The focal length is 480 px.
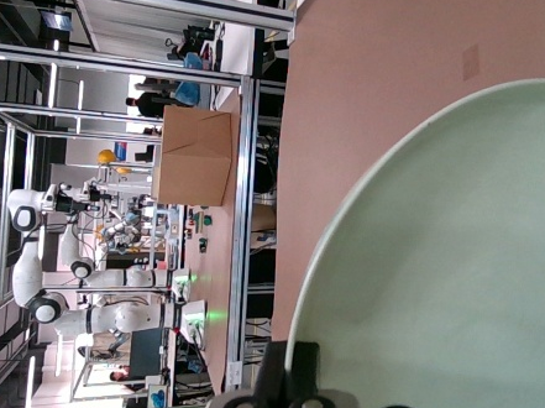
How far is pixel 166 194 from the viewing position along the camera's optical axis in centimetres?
192.9

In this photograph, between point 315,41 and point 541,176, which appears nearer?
point 541,176

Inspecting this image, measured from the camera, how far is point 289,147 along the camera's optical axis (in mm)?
1004

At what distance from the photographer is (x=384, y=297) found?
0.173 m

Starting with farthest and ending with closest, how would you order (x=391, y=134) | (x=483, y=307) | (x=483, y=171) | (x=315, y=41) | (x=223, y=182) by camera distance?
1. (x=223, y=182)
2. (x=315, y=41)
3. (x=391, y=134)
4. (x=483, y=307)
5. (x=483, y=171)

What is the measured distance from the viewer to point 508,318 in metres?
0.194

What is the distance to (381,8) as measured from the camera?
60.9 cm

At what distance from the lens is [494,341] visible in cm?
19.7

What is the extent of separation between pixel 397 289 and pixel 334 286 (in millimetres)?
30

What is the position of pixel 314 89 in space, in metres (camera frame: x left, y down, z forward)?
(-0.078, -0.209, 0.866)

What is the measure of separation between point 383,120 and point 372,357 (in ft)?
1.481

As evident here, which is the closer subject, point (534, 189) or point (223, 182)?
point (534, 189)

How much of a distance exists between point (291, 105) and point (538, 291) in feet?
2.870

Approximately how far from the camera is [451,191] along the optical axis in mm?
164

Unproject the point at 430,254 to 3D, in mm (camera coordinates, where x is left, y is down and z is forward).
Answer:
(-59, 19, 175)

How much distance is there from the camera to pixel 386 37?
0.589m

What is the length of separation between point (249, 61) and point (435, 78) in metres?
1.406

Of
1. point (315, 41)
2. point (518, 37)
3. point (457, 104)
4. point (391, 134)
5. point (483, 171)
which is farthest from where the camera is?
point (315, 41)

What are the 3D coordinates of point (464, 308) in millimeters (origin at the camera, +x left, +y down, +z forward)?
(-78, 43, 189)

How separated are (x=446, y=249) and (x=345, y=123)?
55.4 centimetres

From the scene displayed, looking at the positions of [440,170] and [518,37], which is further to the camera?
[518,37]

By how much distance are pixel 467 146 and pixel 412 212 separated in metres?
0.029

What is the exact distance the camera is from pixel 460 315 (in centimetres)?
19.0
